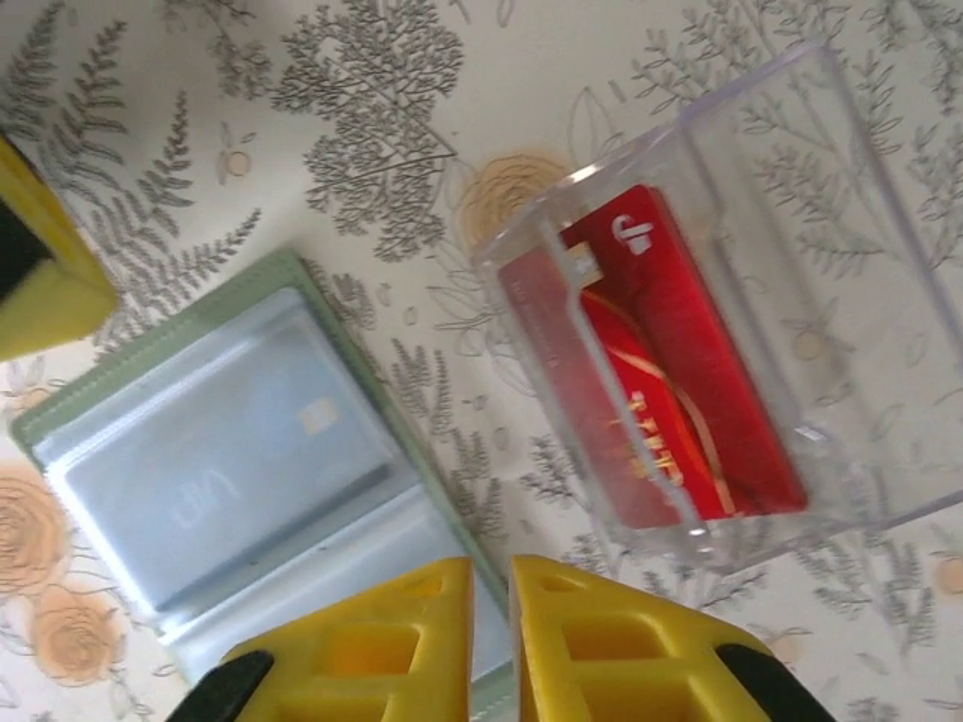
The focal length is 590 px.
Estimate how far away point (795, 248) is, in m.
0.18
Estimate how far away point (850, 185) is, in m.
0.18
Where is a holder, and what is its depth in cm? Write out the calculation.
Position in the image: (226, 482)
Opposite edges: (159, 634), (425, 453)
Apparent size = √((425 - 159)² + (634 - 453)²) = 322 px
Real size ≈ 9.9 cm
Distance from the camera = focal length · real size / apparent size = 590 · 9.9 / 322 = 18.1 cm
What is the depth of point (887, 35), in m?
0.18
